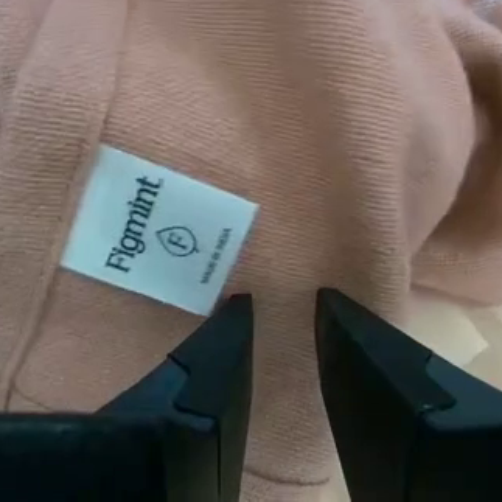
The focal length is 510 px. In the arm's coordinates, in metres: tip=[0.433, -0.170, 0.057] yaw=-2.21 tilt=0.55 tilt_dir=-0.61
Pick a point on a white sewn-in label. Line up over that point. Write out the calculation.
White sewn-in label: pixel (157, 230)
Going straight down, the gripper lands at: (289, 315)
Offset right in the picture ≈ -0.028 m
Offset up in the picture ≈ 0.017 m
Picture right, in the arm's axes = (cos(yaw), sin(yaw)) = (cos(-2.21), sin(-2.21)) = (-0.597, -0.803)
Picture up, in the arm's axes = (-sin(yaw), cos(yaw)) = (0.803, -0.597)
Move = offset right * picture right + offset up * picture up = -0.028 * (-0.597, -0.803) + 0.017 * (0.803, -0.597) = (0.030, 0.012) m
New position = tip + move = (0.433, -0.170) + (0.030, 0.012) = (0.463, -0.158) m
Length of the move = sqrt(0.030^2 + 0.012^2) = 0.032 m
Lined up to begin with (within 0.02 m)? 0.032 >= 0.02, so no
